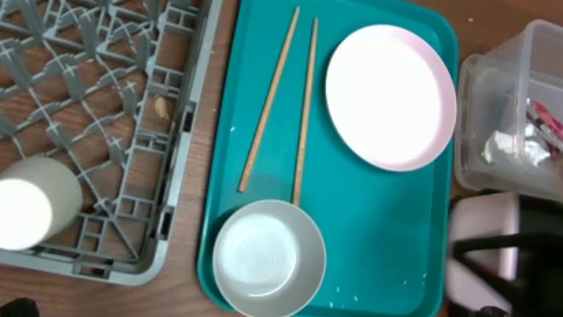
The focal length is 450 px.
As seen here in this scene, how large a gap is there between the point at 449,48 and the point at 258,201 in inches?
14.03

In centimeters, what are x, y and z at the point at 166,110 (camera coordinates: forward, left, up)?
(47.9, 12.6, 5.2)

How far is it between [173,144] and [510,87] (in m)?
0.404

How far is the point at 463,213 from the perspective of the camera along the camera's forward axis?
565 millimetres

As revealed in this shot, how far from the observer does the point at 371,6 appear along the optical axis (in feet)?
1.946

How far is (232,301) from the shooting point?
17.30 inches

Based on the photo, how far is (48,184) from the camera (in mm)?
349

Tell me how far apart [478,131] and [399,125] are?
10.5 cm

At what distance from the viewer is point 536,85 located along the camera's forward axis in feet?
2.192

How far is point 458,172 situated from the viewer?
60.0 cm

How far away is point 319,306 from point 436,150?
0.244m

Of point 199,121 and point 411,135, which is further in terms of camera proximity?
point 411,135

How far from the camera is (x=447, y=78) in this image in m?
0.595

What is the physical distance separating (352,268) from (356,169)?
4.66 inches

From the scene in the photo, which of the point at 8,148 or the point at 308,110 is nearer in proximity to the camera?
the point at 8,148

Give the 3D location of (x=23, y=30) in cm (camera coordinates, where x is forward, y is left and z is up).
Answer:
(43.2, 25.8, 12.8)

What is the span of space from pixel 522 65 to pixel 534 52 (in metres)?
0.102

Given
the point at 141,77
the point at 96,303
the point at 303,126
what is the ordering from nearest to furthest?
the point at 96,303
the point at 141,77
the point at 303,126

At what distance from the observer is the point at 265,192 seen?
508 mm

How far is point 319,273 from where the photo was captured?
1.520 ft

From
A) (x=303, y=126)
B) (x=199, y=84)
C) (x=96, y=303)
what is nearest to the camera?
(x=199, y=84)

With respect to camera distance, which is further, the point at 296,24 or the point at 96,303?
the point at 296,24

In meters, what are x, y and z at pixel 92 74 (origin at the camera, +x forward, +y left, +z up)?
(0.460, 0.200, 0.088)
